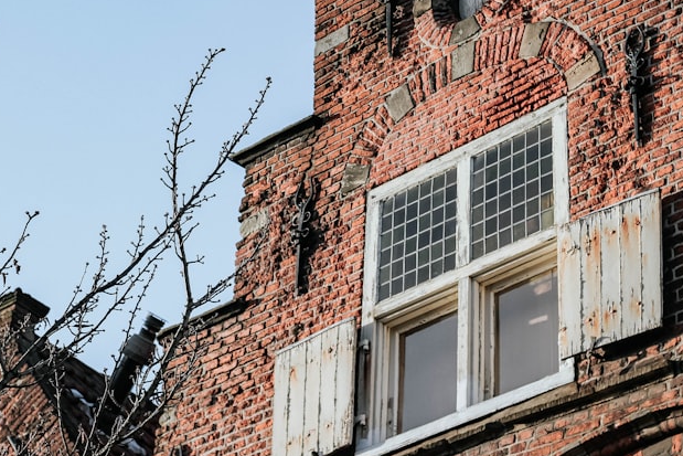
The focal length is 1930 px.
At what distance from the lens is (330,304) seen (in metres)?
13.2

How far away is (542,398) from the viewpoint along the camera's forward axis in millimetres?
11422

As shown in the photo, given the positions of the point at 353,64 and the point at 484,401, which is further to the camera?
the point at 353,64

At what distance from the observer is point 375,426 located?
489 inches

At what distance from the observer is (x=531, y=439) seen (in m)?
11.3

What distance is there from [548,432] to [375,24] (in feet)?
13.8

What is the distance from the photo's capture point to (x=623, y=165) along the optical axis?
11971 millimetres

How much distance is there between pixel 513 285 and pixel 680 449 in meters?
2.03

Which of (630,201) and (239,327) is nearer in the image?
(630,201)

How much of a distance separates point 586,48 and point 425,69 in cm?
142

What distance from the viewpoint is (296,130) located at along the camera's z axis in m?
14.3

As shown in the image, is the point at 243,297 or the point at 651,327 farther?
the point at 243,297

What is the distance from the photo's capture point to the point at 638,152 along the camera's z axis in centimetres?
1195

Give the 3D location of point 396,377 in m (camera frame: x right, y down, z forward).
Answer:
(0.36, 0.98, 12.69)

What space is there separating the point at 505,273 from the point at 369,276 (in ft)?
3.64

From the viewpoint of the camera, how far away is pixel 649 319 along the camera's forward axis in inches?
437

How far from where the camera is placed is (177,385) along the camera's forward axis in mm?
11487

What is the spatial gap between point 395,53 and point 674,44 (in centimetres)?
251

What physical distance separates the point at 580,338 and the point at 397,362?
174 centimetres

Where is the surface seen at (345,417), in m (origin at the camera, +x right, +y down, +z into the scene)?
(0.03, 1.22, 12.44)

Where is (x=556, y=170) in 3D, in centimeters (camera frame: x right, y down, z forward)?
(138, -37, 1232)
